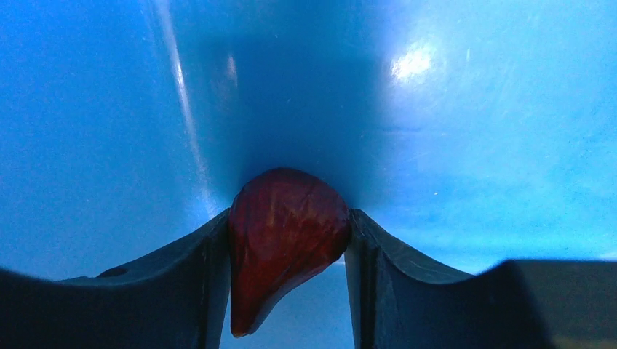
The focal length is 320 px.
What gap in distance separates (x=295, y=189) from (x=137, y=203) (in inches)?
3.47

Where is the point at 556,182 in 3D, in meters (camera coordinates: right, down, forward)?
(0.110, 0.002, 0.138)

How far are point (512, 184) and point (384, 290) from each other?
0.094m

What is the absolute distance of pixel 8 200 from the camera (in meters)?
0.159

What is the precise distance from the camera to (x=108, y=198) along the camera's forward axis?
156 millimetres

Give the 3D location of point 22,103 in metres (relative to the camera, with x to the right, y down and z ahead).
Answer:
(-0.113, -0.029, 0.123)

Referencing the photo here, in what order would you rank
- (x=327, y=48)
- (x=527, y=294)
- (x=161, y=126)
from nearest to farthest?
(x=527, y=294)
(x=327, y=48)
(x=161, y=126)

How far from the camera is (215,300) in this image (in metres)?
0.111

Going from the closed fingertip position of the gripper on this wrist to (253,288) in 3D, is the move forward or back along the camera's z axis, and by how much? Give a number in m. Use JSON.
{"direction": "back", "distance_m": 0.035}

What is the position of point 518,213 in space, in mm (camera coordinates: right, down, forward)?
(102, 17, 152)

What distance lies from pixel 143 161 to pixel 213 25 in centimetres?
7.1

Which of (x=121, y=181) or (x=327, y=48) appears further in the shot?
(x=121, y=181)

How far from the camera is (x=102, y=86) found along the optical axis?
118mm

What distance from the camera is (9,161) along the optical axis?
142 millimetres

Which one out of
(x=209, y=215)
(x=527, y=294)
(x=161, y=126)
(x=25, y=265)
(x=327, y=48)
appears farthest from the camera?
(x=25, y=265)

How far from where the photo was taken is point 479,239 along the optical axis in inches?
6.47

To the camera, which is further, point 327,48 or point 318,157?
point 318,157

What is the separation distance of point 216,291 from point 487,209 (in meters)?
0.127

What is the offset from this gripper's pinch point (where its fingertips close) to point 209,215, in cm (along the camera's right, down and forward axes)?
(-4.2, 0.2, 1.1)

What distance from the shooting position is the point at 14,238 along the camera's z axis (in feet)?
0.585

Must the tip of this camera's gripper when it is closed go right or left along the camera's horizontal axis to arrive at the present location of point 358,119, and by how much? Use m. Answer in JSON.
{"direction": "right", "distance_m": 0.027}

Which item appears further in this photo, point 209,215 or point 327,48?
point 209,215

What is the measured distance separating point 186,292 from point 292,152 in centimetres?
7.0

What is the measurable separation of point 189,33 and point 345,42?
5.2 centimetres

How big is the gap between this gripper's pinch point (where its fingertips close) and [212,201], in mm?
40

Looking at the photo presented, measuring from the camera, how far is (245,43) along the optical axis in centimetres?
10.6

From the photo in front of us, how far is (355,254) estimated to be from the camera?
127 millimetres
